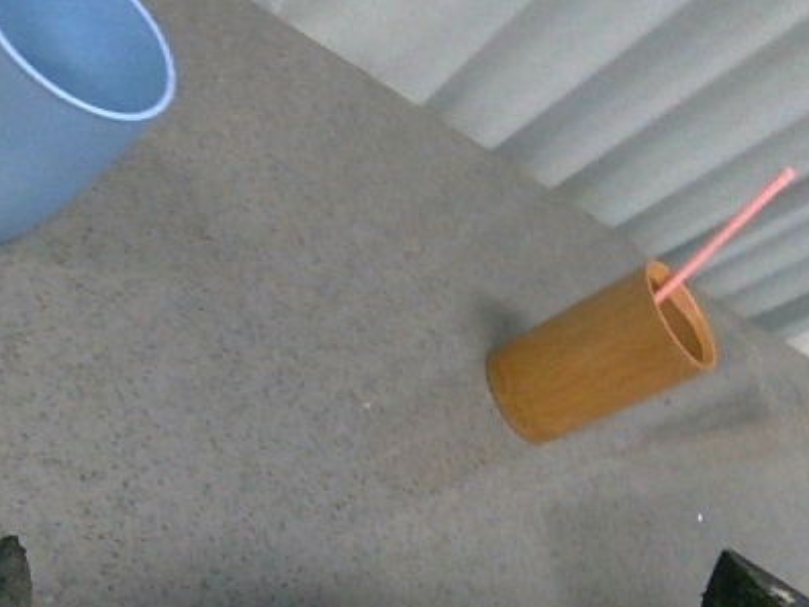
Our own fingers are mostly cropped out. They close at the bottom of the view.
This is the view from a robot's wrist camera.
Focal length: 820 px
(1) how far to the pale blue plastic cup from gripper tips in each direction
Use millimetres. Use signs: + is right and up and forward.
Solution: [-93, 15, 212]
